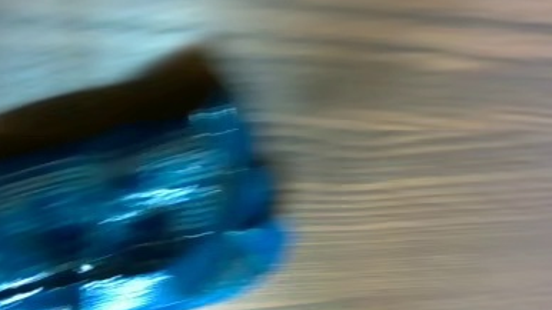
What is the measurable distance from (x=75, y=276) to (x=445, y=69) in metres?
0.097

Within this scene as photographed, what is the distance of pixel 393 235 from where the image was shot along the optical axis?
156 millimetres

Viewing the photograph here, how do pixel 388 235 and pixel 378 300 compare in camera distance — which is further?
pixel 378 300

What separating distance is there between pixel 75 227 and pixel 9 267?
1.9 cm

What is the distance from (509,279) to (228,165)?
14.9 centimetres

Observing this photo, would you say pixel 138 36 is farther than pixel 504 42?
No

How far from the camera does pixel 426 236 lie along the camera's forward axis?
0.160 meters

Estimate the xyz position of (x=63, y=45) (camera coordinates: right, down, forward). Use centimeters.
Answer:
(-3.9, -2.0, 8.1)

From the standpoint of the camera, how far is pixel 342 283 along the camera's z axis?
0.176 meters

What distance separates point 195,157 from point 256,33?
29 millimetres

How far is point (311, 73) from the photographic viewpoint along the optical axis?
99 mm

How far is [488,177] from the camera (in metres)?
0.141

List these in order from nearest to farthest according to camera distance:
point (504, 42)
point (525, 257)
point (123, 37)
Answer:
point (123, 37) < point (504, 42) < point (525, 257)

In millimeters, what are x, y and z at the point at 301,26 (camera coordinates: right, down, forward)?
(4, -24, 90)

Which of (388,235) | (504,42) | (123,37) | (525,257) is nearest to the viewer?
(123,37)

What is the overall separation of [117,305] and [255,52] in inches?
2.84

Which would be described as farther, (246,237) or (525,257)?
(525,257)

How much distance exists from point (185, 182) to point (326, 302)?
4.23 inches

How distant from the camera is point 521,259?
186 millimetres

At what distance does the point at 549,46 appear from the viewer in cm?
10.8

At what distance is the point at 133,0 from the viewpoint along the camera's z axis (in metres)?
0.079

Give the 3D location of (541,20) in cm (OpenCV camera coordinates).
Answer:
(5.1, -2.6, 10.2)

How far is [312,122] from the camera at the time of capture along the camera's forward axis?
110mm
